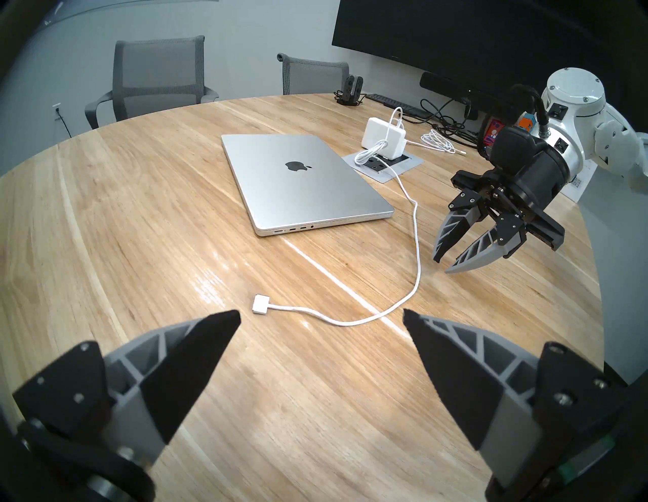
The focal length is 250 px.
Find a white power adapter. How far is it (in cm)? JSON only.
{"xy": [376, 128], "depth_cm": 55.9}
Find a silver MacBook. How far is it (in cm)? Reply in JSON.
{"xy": [295, 185], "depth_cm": 38.3}
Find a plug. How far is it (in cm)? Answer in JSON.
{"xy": [259, 306], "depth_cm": 23.3}
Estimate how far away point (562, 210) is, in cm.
65.2
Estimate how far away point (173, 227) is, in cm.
29.3
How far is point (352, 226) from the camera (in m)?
0.36
